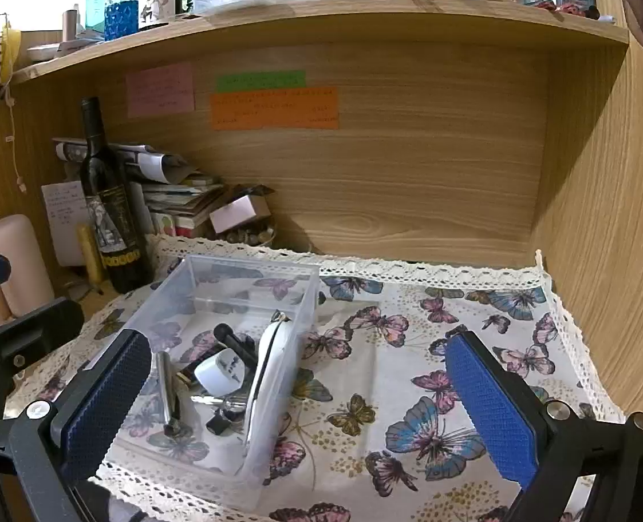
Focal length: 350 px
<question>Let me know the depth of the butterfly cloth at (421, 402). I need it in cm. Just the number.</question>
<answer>30.7</answer>
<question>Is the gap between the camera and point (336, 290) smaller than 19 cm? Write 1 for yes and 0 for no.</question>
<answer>0</answer>
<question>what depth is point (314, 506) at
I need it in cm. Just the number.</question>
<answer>21.6</answer>
